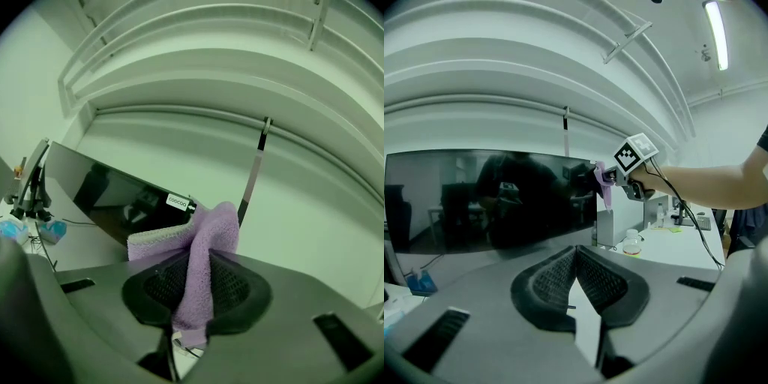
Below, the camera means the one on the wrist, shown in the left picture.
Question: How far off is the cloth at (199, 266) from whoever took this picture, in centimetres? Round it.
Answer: 9

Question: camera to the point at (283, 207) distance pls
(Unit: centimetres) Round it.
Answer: 45

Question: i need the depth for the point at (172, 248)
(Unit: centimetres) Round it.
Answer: 10

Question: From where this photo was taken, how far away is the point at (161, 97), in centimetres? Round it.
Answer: 66

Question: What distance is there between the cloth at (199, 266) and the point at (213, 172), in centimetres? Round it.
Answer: 51

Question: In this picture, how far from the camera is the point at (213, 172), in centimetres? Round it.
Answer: 57

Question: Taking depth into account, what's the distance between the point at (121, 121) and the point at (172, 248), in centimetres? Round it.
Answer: 120

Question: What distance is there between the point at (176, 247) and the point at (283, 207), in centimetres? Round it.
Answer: 57

